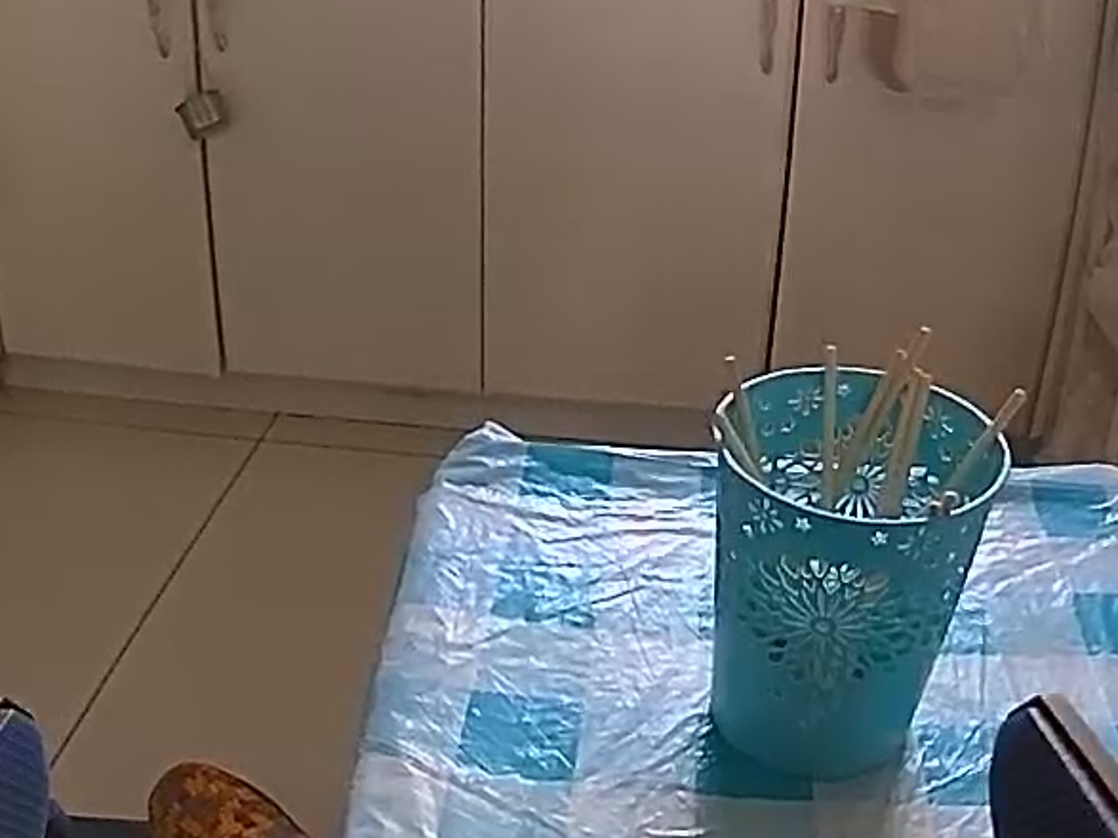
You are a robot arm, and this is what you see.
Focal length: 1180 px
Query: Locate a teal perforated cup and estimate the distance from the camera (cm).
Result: x=837, y=587, 45.4 centimeters
